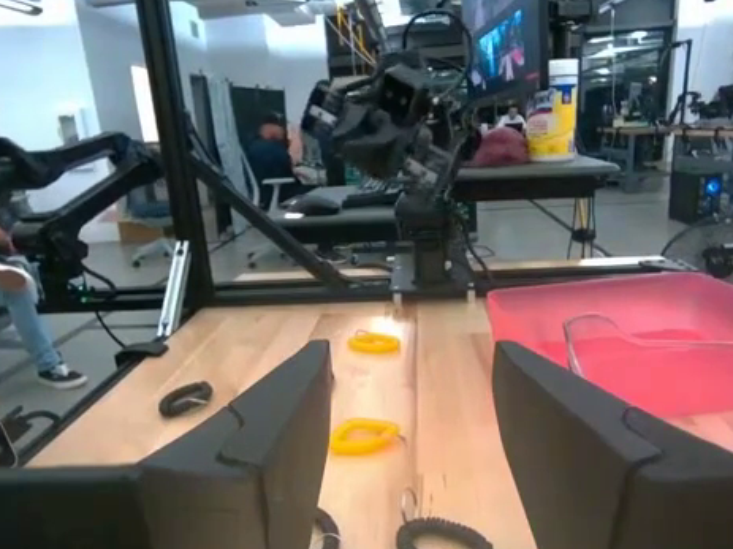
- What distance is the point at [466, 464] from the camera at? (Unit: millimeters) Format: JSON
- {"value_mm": 394}
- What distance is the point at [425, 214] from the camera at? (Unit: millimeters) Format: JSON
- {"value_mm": 733}
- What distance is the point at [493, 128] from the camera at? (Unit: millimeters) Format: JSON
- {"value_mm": 1124}
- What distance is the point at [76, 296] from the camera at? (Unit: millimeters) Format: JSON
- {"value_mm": 829}
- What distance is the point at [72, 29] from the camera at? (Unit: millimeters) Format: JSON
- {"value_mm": 4414}
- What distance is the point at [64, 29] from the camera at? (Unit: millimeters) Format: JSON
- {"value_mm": 4400}
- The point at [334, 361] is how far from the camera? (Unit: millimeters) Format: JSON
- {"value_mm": 585}
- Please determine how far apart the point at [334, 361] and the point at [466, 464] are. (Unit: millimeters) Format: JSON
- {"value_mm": 227}
